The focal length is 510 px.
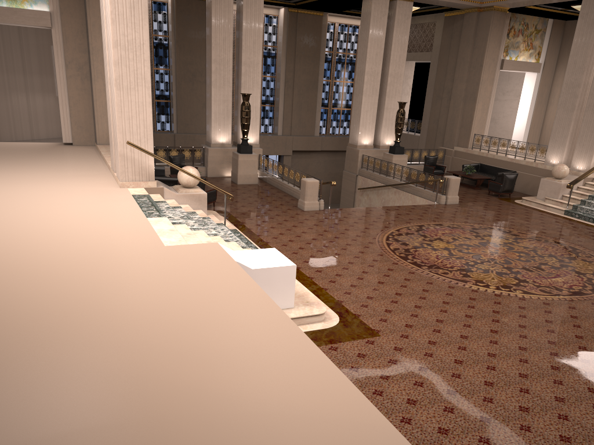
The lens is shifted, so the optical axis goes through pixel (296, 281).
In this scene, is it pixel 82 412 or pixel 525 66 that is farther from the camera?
pixel 525 66

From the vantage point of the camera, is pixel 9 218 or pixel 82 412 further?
pixel 9 218

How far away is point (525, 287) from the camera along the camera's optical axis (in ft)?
30.7

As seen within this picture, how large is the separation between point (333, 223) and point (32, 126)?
15.7m

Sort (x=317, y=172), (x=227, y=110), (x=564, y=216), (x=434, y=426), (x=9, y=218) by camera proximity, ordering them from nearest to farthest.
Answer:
(x=434, y=426) → (x=9, y=218) → (x=564, y=216) → (x=227, y=110) → (x=317, y=172)

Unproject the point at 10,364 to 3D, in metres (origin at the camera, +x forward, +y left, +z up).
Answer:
(4.13, 2.32, -0.68)

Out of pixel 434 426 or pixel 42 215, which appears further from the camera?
pixel 42 215

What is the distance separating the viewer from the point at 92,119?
15669 millimetres

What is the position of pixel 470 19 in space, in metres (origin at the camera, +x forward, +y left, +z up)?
(20.17, -6.83, 10.34)

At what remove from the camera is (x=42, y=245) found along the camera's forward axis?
690 centimetres

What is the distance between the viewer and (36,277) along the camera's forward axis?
585cm

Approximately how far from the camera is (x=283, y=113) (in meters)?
25.1

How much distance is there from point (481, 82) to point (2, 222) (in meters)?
18.5

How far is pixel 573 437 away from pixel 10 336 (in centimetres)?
557

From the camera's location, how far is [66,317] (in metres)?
4.97

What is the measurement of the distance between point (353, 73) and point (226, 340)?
24779 millimetres

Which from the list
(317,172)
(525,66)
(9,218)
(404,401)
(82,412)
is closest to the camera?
(82,412)

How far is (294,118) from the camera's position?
25354mm

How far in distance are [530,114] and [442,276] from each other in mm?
16962

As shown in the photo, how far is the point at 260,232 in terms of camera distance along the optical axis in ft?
38.0

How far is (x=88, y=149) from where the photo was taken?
1528 cm

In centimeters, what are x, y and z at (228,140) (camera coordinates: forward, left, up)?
(1763, 235, 486)

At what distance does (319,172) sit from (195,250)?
69.1 feet
